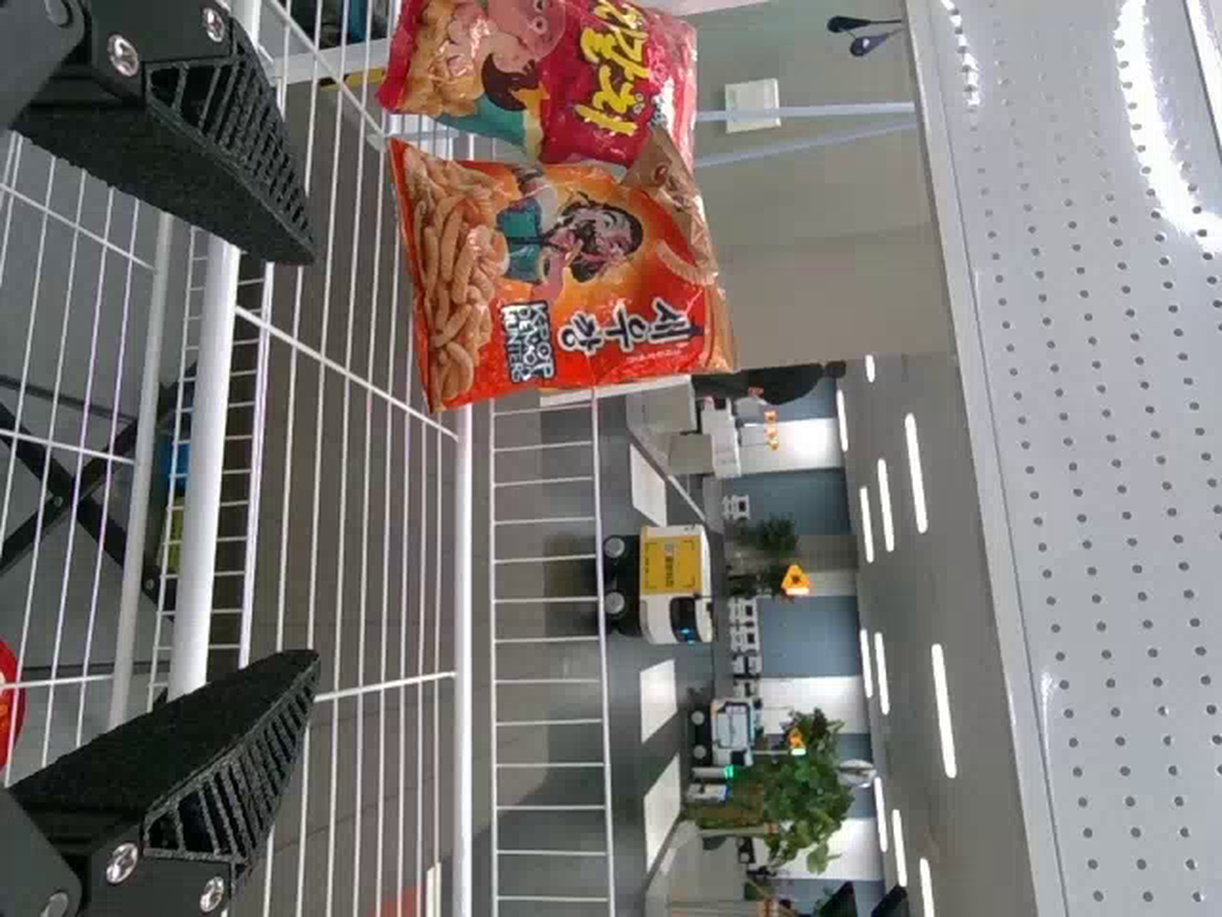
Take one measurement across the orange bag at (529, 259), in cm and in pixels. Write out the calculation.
Physical size ≈ 19.4 cm
Edge pixels: (412, 275), (710, 236)
Apparent size = √((710 - 412)² + (275 - 236)²) = 301 px
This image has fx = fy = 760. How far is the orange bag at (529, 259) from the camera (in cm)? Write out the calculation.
Distance from the camera = focal length × physical size / apparent size = 760 × 19.4 / 301 = 49.0 cm
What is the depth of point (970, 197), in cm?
50.3
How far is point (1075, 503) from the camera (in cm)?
46.1
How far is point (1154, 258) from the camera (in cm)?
47.9
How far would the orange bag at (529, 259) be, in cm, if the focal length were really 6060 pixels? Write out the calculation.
Distance from the camera = focal length × physical size / apparent size = 6060 × 19.4 / 301 = 390.6 cm
